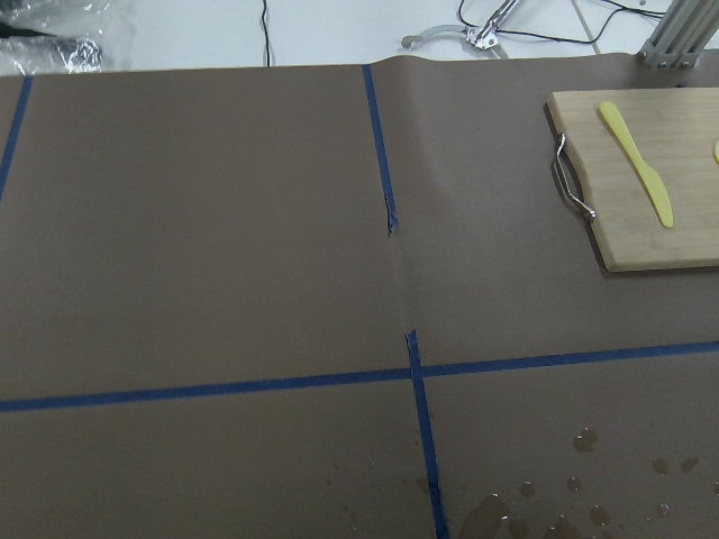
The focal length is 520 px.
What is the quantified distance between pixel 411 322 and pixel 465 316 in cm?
5.3

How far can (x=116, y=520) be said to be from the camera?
401mm

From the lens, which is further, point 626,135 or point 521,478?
point 626,135

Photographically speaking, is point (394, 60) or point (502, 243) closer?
point (502, 243)

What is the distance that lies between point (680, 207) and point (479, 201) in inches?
8.39

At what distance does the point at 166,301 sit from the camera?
488 millimetres

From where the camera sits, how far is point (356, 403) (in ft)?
1.49

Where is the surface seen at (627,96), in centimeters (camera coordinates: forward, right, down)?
(62.9, 32.3, -21.3)

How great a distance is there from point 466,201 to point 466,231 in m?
0.04

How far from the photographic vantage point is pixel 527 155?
0.60m

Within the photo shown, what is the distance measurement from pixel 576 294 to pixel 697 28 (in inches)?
15.24

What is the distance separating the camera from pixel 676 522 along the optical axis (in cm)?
42.5

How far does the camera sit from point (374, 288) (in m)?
0.51

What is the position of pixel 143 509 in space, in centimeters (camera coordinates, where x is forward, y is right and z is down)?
(40.6, -16.9, 18.5)

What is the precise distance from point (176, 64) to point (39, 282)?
42.8 centimetres

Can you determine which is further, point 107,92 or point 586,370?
point 107,92

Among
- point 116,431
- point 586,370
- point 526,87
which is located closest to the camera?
point 116,431

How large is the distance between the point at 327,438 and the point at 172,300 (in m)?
0.19

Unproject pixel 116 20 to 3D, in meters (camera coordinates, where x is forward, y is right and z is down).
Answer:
(0.809, -0.379, -0.392)

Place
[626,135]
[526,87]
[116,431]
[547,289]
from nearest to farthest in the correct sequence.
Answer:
[116,431], [547,289], [626,135], [526,87]

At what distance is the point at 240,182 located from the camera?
0.56 meters

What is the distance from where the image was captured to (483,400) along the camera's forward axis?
0.46 m

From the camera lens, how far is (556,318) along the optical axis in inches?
19.88
